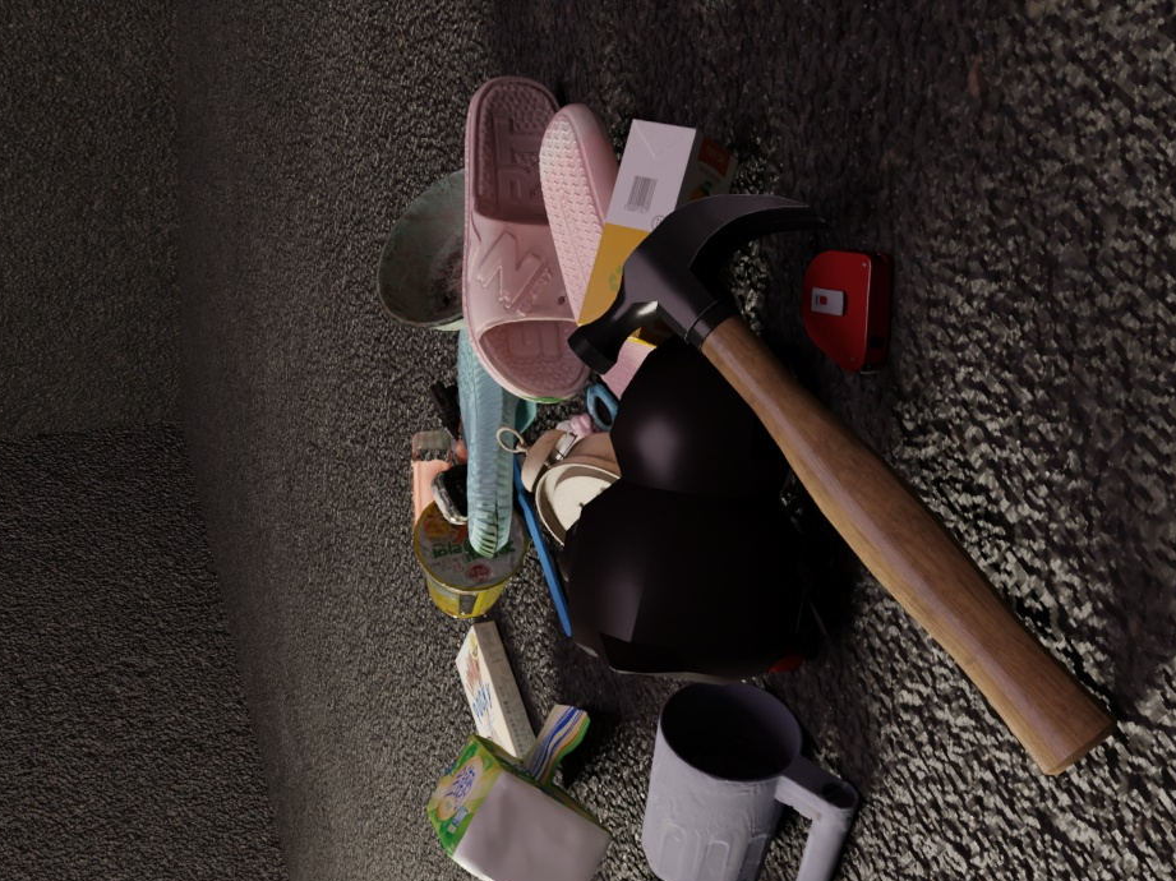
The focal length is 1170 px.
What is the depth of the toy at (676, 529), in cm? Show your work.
Edge pixels: (678, 340), (678, 675)
Real span across the view ≈ 18.1 cm
Span in pixels = 675 − 340 = 335 px
Depth = focal length × real span / span in pixels = 1170 × 18.1 / 335 = 63.2 cm
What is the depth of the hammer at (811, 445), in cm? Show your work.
Edge pixels: (621, 288), (1114, 726)
Real span across the view ≈ 30.0 cm
Span in pixels = √((1114 − 621)² + (726 − 288)²) = 659 px
Depth = focal length × real span / span in pixels = 1170 × 30.0 / 659 = 53.3 cm
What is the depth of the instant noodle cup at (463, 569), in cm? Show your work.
Edge pixels: (436, 504), (437, 606)
Real span across the view ≈ 9.3 cm
Span in pixels = √((437 − 436)² + (606 − 504)²) = 102 px
Depth = focal length × real span / span in pixels = 1170 × 9.3 / 102 = 106.7 cm
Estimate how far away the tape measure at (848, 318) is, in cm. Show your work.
Edge pixels: (848, 251), (848, 371)
Real span across the view ≈ 6.0 cm
Span in pixels = 371 − 251 = 120 px
Depth = focal length × real span / span in pixels = 1170 × 6.0 / 120 = 58.5 cm
